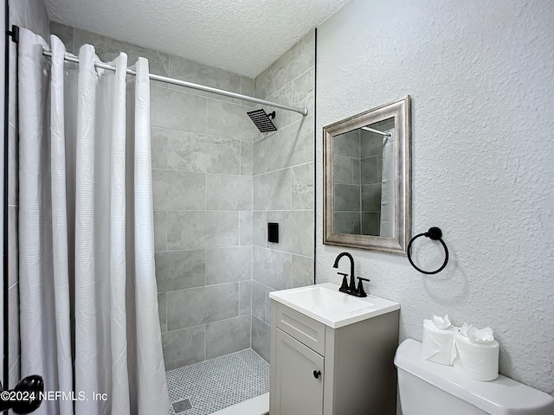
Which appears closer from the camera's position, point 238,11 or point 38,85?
point 38,85

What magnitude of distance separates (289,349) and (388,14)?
5.57ft

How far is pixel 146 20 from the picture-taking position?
1771 mm

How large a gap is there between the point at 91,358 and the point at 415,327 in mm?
1461

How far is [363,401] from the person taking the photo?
1181 mm

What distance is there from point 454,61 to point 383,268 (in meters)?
0.93

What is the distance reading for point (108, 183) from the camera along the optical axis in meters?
1.42

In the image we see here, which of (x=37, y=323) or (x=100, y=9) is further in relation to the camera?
(x=100, y=9)

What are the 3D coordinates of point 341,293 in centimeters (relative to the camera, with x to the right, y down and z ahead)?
(34, 46, 149)

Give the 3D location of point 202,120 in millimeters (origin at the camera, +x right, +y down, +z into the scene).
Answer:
(-597, -694, 2250)

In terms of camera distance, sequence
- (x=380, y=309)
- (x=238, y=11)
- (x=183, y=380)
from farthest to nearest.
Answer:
1. (x=183, y=380)
2. (x=238, y=11)
3. (x=380, y=309)

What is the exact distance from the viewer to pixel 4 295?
1012mm

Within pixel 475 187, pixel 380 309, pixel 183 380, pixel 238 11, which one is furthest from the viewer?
pixel 183 380

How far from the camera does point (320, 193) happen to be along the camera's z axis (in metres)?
1.77

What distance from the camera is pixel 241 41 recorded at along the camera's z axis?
1.97 m

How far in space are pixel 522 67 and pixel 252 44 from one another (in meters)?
1.61

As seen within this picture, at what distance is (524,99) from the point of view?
3.03 ft

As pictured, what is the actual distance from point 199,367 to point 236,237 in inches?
40.7

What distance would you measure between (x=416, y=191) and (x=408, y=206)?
0.07m

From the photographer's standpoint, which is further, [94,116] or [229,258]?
[229,258]

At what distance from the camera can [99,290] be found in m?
1.40

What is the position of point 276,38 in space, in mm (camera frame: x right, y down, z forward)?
(-3, -1157, 1928)

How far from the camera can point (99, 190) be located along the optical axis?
1.42 meters
